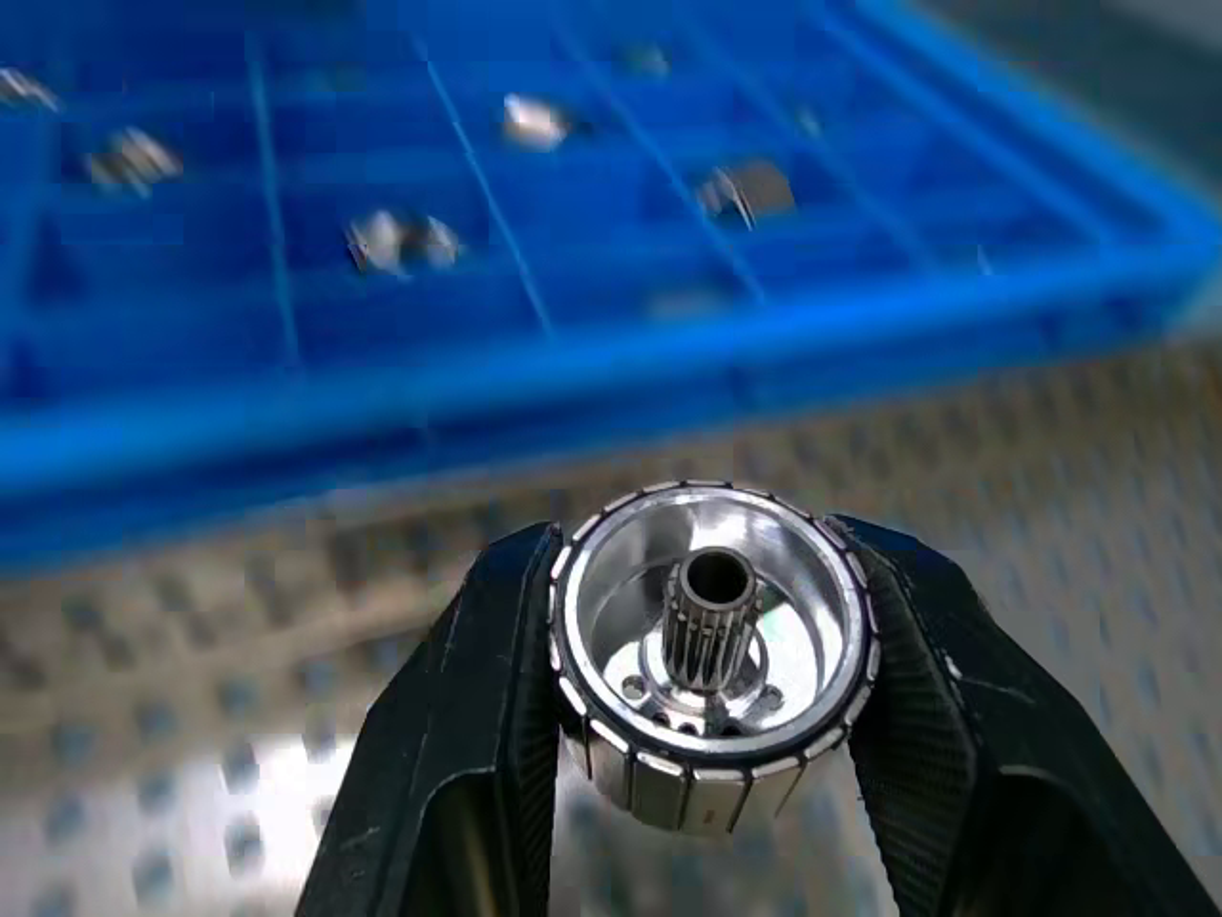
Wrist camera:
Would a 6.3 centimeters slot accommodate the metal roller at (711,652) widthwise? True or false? True.
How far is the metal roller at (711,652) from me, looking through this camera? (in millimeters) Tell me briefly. From where the picture was taken, the metal roller at (711,652) is about 77 millimeters away.
